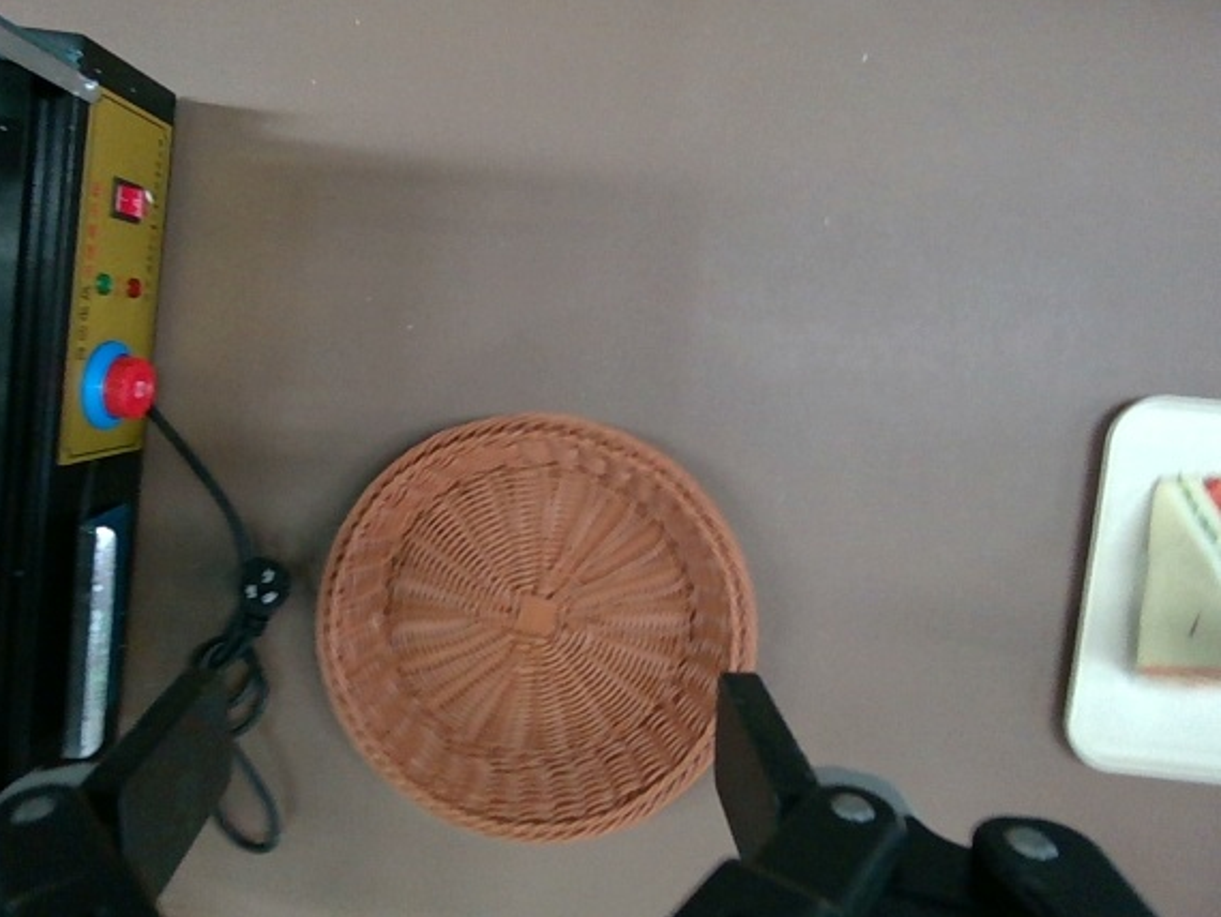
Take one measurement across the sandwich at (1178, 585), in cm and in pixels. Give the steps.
Actual size ≈ 14.2 cm
Edge pixels: (1178, 474), (1178, 678)
Apparent size = 678 − 474 = 204 px
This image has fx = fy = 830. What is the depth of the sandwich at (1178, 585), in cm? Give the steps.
Depth = focal length × actual size / apparent size = 830 × 14.2 / 204 = 57.8 cm
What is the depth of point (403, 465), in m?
0.55
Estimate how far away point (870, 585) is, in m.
0.59
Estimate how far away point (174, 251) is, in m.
0.60
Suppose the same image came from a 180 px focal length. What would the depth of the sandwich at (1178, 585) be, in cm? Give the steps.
Depth = focal length × actual size / apparent size = 180 × 14.2 / 204 = 12.5 cm
